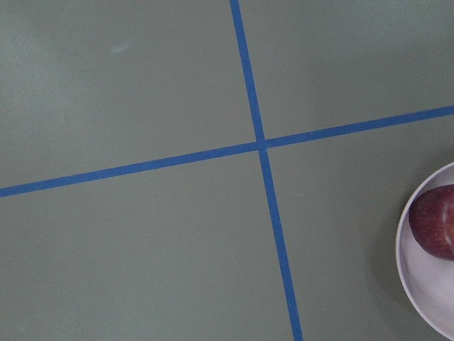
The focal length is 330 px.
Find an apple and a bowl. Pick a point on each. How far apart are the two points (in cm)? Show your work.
Apple: at (430, 214), depth ≈ 31.8 cm
Bowl: at (426, 275), depth ≈ 35.9 cm
Difference across the image ≈ 7.5 cm
Depth difference = 35.9 − 31.8 = 4.1 cm
Distance = √(difference across the image² + depth difference²) = √(7.5² + 4.1²) = 8.5 cm
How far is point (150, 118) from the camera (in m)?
0.380
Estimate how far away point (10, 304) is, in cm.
37.4
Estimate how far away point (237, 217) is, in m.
0.373
